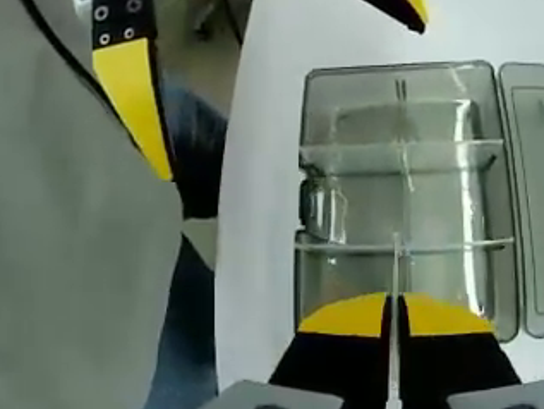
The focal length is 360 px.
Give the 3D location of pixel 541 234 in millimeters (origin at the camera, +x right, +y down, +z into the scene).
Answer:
(152, 25, 168)

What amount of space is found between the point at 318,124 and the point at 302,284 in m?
0.120

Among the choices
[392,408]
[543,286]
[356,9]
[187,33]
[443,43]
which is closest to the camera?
[543,286]

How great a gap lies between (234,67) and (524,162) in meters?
1.240

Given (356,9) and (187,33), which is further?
(187,33)

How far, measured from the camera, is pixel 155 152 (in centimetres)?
11.4

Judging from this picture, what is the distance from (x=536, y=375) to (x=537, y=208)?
0.112 metres

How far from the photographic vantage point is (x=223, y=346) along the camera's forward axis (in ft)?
0.829

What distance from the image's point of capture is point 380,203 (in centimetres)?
22.8

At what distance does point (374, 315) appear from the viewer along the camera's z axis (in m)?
0.096

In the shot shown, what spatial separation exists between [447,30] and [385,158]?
121 mm

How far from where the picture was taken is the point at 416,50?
238 mm

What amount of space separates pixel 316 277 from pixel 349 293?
0.023 m

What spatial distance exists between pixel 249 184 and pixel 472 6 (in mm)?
229

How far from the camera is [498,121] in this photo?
171 millimetres

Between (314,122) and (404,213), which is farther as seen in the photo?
(314,122)

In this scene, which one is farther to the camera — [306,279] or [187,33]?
[187,33]

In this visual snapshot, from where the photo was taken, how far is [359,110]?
245 millimetres

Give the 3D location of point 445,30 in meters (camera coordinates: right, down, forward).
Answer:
(0.130, -0.134, 0.232)

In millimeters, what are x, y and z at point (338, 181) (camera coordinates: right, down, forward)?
(45, -16, 242)

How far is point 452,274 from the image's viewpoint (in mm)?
202

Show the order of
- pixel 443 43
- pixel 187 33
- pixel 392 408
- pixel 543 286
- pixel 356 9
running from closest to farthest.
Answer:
pixel 543 286 < pixel 392 408 < pixel 443 43 < pixel 356 9 < pixel 187 33

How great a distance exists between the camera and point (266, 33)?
293mm
